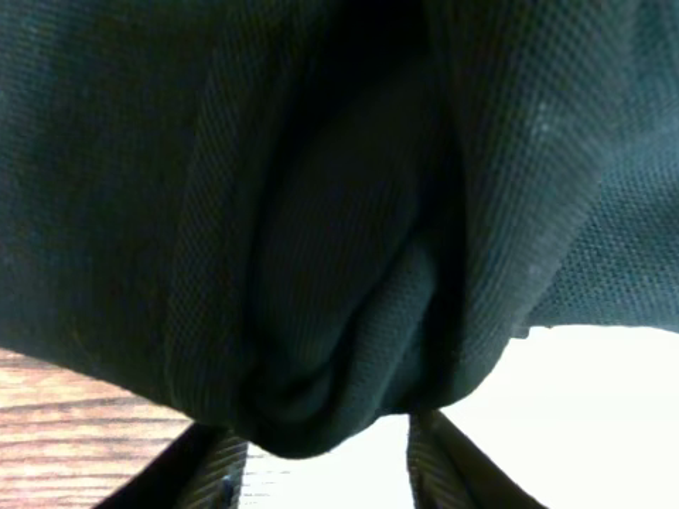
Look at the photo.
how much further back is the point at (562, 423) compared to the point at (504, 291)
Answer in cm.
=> It's 5.3cm deeper.
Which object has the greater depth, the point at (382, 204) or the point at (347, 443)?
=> My answer is the point at (347, 443).
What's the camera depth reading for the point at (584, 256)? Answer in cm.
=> Its depth is about 7.9cm.
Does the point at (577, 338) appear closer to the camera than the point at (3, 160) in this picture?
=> No
